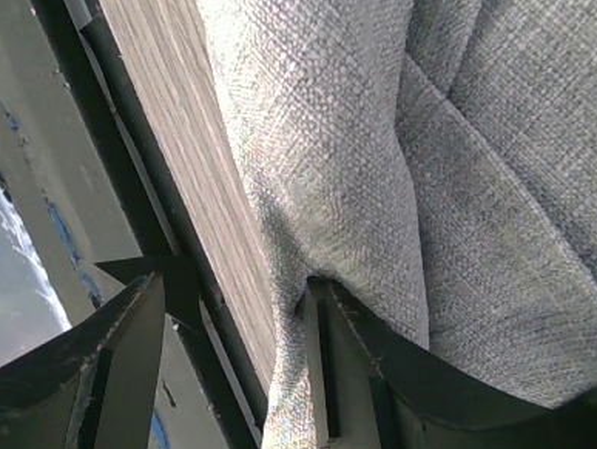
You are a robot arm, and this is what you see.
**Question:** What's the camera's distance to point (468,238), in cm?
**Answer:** Looks like 12.6 cm.

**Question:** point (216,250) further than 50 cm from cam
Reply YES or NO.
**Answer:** NO

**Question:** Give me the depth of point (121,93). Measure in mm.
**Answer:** Depth: 227 mm.

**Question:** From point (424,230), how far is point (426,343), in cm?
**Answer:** I get 2.6 cm.

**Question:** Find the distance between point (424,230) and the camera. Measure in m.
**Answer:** Point (424,230) sits about 0.132 m away.

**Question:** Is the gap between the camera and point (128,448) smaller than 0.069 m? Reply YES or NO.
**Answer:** NO

